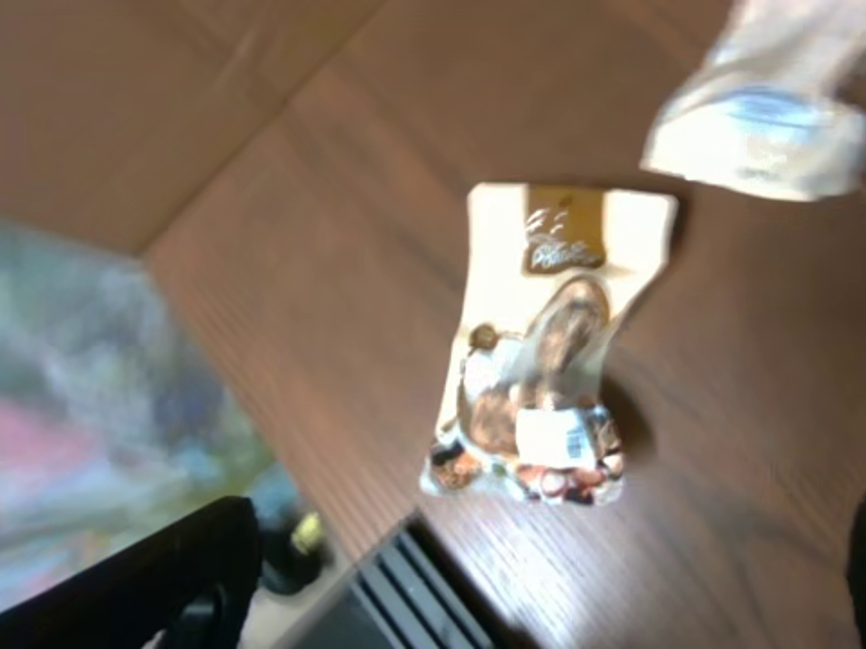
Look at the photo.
**Question:** Would a coin placed midway between the tan packet seen at x=569, y=242 and the cream packet seen at x=756, y=134 be on the right of the cream packet seen at x=756, y=134 in the photo?
(a) no (b) yes
**Answer:** a

**Question:** Of the tan packet seen at x=569, y=242 and the cream packet seen at x=756, y=134, how many sit further left in the photo than the cream packet seen at x=756, y=134: none or one?
(a) one (b) none
**Answer:** a

